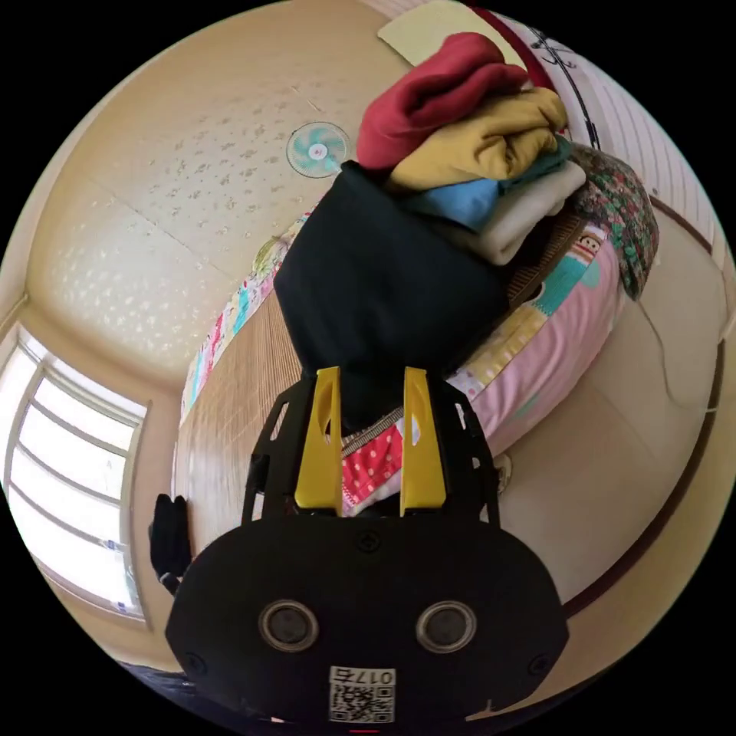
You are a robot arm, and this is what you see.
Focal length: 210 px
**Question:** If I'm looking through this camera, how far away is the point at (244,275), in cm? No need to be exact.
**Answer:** 137cm.

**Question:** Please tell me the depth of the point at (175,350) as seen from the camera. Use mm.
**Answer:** 1430mm.

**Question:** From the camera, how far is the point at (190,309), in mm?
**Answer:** 1315mm.

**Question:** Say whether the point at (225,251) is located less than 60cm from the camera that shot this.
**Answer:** No.

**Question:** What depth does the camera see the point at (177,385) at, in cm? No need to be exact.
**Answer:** 160cm.

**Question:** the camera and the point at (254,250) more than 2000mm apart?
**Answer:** No.

